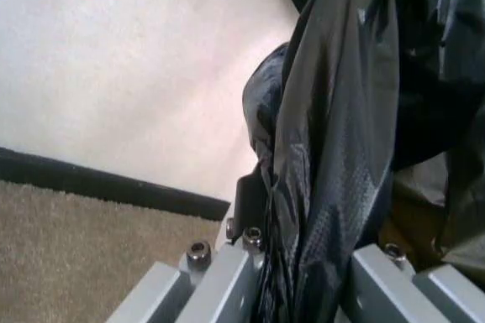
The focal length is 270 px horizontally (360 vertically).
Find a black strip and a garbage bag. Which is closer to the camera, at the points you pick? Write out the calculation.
Black strip: at (7, 164), depth ≈ 37.2 cm
Garbage bag: at (360, 91), depth ≈ 8.5 cm
Depths: 8.5 < 37.2
Closer to the camera: garbage bag
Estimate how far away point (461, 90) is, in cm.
11.4
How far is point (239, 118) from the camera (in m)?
0.456
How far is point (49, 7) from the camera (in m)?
0.270
